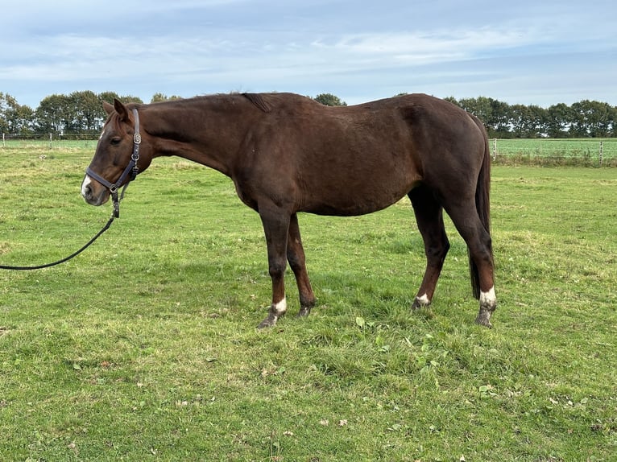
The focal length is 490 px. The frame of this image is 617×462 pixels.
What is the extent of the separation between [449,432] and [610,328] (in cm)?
292

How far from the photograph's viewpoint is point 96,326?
5.15 m

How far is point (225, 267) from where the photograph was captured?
7707 mm

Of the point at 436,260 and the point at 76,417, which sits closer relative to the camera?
the point at 76,417

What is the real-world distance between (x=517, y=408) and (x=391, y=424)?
39.0 inches

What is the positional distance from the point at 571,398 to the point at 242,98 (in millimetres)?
4281

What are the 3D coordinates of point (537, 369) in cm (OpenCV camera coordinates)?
(196, 118, 417)

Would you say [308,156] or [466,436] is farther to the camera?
[308,156]

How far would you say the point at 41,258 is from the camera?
8273 millimetres

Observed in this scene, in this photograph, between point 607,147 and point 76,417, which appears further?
point 607,147

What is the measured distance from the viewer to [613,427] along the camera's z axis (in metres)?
3.36

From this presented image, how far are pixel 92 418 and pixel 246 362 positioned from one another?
1339 millimetres

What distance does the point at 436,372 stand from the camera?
4125 millimetres

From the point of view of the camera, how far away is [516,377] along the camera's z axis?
160 inches

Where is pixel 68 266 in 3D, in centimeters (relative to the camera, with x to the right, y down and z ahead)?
(-388, 57, 788)

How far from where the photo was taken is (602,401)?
12.1ft

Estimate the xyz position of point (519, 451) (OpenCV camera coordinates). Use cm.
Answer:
(137, 143, 315)

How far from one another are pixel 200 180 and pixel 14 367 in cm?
1498

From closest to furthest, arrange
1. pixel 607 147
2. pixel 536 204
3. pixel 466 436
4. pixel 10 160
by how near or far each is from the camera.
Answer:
pixel 466 436, pixel 536 204, pixel 10 160, pixel 607 147

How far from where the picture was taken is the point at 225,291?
21.7 feet

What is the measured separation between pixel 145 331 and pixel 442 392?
3.01 m

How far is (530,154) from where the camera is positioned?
1202 inches

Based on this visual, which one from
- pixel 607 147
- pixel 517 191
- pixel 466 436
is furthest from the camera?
pixel 607 147
